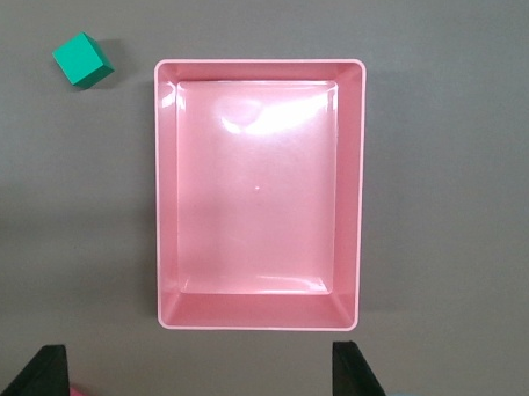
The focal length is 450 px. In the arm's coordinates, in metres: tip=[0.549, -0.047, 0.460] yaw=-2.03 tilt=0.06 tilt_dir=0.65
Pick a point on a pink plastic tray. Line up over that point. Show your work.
Pink plastic tray: pixel (348, 195)
Where the gripper would land: (237, 199)
Error right in the image ~ 0.140 m
Error up in the image ~ 0.010 m
Image right, in the arm's axes = (cos(yaw), sin(yaw)) = (cos(-2.03), sin(-2.03)) = (-0.443, -0.896)
Image up, in the arm's axes = (-sin(yaw), cos(yaw)) = (0.896, -0.443)
Move = error right * image right + error up * image up = 0.140 * (-0.443, -0.896) + 0.010 * (0.896, -0.443) = (-0.053, -0.130) m
Target = tip + move = (0.549, -0.047) + (-0.053, -0.130) = (0.496, -0.177) m
Length of the move = sqrt((-0.053)**2 + (-0.130)**2) = 0.140 m
Lined up to begin with (within 0.02 m)? 0.140 >= 0.02, so no
